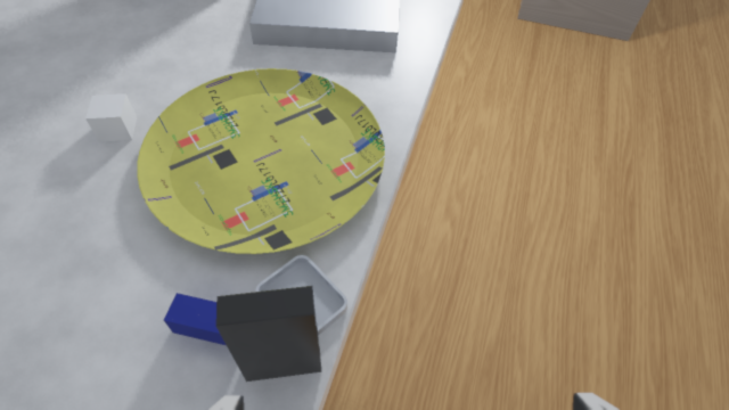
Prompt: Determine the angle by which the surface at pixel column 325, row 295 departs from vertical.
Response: around 90°

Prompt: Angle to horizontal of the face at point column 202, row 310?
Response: around 0°

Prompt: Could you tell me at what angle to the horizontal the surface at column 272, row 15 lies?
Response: around 0°

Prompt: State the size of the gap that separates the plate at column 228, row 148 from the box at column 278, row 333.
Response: around 8.9 cm

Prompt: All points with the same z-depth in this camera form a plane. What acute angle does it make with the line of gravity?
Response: around 54°

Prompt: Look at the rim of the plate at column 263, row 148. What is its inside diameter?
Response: around 25.8 cm

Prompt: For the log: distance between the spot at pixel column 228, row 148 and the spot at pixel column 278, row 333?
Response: around 27.7 cm

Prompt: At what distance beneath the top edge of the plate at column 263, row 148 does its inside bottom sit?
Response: around 1.4 cm

